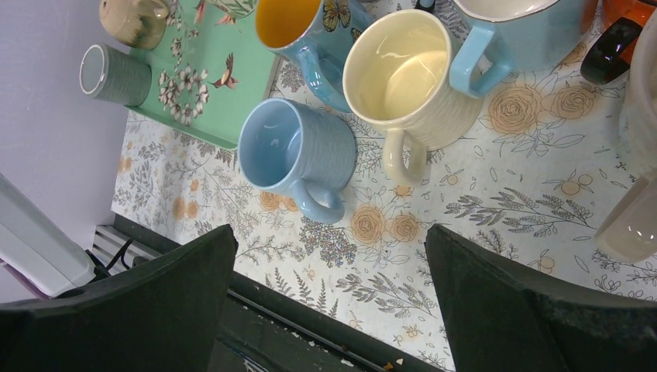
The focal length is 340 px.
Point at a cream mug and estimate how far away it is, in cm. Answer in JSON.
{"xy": [400, 94], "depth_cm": 33.8}
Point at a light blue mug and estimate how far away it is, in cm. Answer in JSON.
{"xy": [318, 149], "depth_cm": 31.5}
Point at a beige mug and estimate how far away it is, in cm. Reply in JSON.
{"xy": [133, 18], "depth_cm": 58.9}
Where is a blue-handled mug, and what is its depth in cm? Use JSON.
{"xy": [308, 30], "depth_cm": 27.1}
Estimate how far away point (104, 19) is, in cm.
59.6
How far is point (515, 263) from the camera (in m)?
0.10
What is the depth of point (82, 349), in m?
0.06
